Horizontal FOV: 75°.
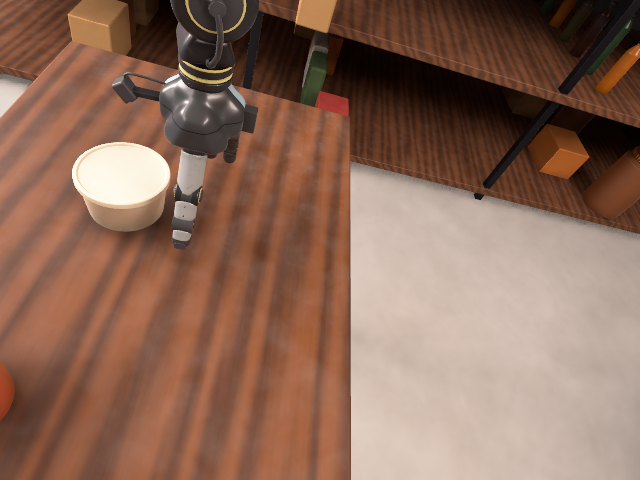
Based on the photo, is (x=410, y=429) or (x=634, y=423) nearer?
(x=410, y=429)

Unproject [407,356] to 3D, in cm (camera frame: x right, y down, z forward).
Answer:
(32.3, 43.1, 152.9)

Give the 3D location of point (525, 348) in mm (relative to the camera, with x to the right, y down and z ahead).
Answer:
(846, 447, 1704)

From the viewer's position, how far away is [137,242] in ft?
1.955

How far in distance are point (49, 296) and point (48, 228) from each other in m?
0.110

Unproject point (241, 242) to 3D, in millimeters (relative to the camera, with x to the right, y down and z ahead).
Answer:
(-123, 4, 646)

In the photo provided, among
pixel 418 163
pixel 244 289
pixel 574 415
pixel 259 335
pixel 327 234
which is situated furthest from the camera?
pixel 418 163

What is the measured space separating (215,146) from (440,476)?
127.7 cm

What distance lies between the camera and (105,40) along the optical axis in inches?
71.37

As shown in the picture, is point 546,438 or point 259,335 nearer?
point 259,335

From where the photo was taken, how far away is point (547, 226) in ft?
7.444

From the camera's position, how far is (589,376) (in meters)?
1.705

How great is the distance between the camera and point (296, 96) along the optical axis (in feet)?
7.277

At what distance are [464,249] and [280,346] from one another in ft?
5.249

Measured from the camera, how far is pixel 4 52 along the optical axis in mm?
1809

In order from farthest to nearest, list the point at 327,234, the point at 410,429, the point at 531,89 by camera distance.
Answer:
the point at 531,89 > the point at 410,429 > the point at 327,234

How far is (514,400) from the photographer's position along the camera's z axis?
5.047ft

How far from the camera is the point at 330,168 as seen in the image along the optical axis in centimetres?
81.4

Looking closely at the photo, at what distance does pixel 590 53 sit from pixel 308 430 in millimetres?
1828

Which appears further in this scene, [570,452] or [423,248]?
[423,248]

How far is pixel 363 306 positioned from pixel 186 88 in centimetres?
126.8

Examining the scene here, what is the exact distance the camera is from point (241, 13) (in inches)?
15.29

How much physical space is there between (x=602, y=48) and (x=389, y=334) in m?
1.375
